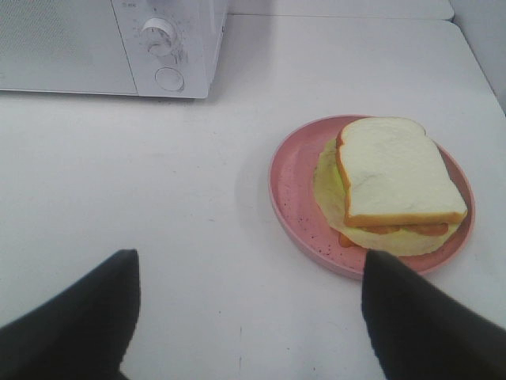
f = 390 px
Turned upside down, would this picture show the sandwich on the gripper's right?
no
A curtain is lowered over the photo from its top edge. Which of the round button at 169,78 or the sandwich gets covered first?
the round button
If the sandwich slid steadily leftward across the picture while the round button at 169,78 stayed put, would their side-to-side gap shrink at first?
yes
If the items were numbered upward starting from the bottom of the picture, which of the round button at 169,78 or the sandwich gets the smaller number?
the sandwich
